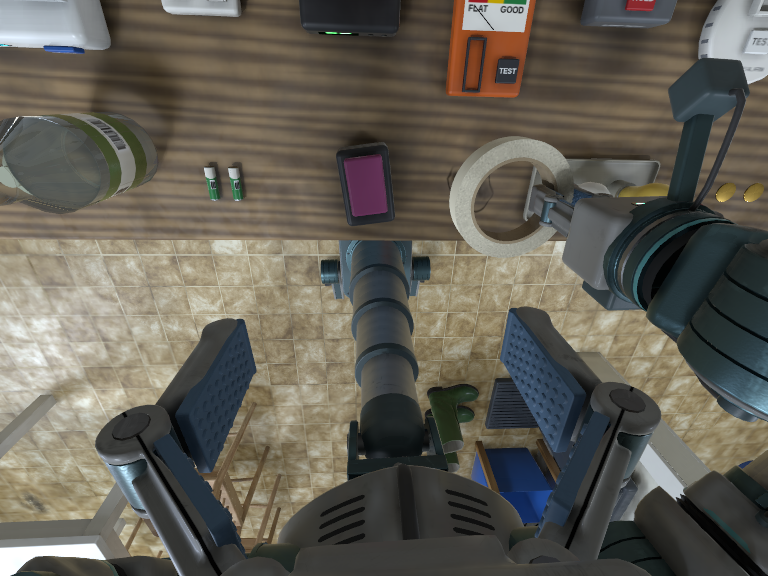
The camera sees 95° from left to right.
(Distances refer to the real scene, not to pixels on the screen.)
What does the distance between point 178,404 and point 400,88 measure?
0.509 m

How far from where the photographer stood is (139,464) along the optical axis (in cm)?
8.1

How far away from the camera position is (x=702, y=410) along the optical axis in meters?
2.207

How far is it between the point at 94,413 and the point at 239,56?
7.454 feet

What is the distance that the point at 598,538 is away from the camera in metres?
0.069

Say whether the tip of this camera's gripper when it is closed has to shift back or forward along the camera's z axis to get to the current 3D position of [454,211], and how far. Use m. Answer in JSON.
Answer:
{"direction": "forward", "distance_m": 0.200}

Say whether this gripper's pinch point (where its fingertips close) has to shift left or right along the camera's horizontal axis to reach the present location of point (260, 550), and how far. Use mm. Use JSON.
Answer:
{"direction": "left", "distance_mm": 120}

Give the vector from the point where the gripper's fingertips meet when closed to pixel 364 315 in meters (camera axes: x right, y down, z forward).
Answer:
(-0.041, 0.041, 0.631)

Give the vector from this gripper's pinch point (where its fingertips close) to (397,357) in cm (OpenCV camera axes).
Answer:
(2.6, 10.7, 50.3)

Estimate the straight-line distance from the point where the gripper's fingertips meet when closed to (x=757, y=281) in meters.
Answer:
0.153

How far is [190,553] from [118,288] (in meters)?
1.919

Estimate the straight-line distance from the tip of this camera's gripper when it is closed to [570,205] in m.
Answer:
0.228

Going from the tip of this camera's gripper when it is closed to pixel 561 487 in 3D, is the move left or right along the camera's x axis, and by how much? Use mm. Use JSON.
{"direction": "right", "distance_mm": 38}

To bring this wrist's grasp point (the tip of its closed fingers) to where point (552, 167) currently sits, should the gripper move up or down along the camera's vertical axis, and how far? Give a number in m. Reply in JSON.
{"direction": "up", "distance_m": 0.128}

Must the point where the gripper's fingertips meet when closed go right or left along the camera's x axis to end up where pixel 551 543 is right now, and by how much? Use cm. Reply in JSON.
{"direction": "right", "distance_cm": 3.1}

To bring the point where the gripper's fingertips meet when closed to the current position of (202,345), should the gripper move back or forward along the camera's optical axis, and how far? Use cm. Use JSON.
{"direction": "back", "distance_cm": 2.2}

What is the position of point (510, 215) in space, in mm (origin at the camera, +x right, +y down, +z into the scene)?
(212, -121, 587)

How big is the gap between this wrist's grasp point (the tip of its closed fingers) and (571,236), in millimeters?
194

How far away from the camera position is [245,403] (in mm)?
1967

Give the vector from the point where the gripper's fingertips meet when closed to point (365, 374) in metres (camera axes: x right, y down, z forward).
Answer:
(-0.031, 0.134, 0.490)
